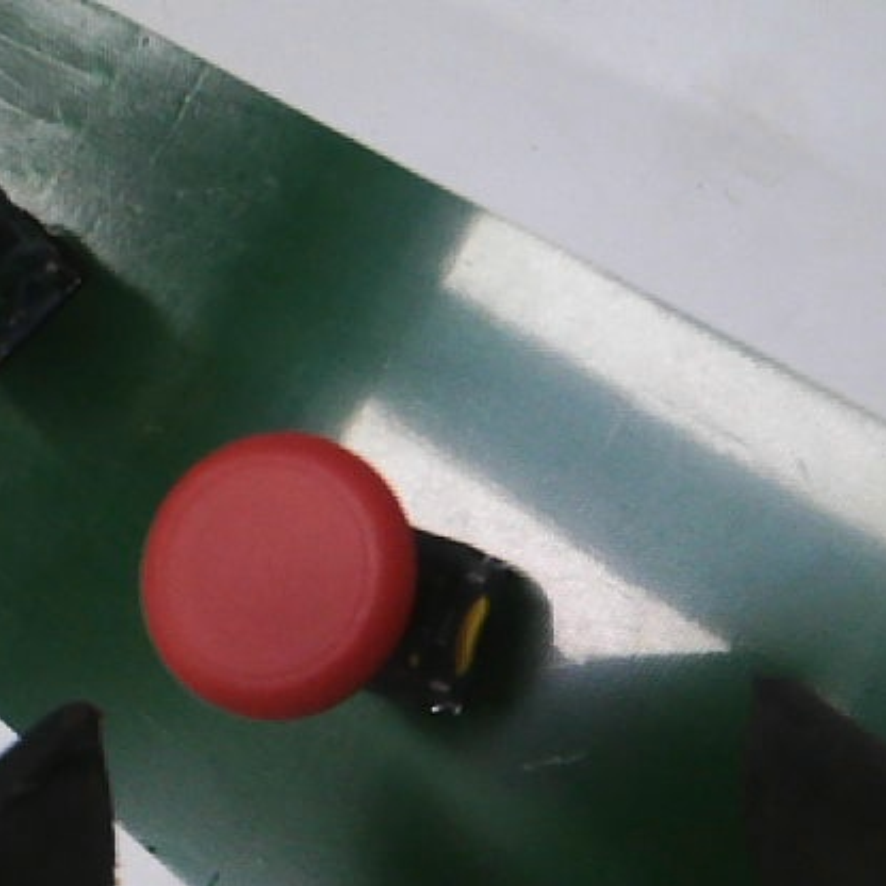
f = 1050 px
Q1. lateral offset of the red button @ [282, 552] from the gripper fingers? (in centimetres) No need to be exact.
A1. Around 2 cm left.

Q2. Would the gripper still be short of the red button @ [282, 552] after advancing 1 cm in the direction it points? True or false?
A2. true

